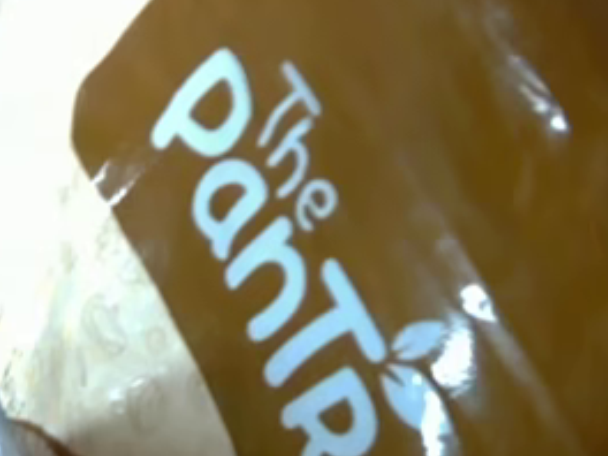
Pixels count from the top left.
<question>Point <369, 263> — depth?
A. 13 cm
B. 6 cm
C. 3 cm</question>
<answer>B.</answer>
<question>What's the camera depth reading for point <219, 314>?
A. 23 cm
B. 7 cm
C. 13 cm</question>
<answer>B.</answer>
<question>In this picture, how far from the camera is point <470, 157>?
A. 17 cm
B. 4 cm
C. 6 cm
D. 10 cm</question>
<answer>C.</answer>
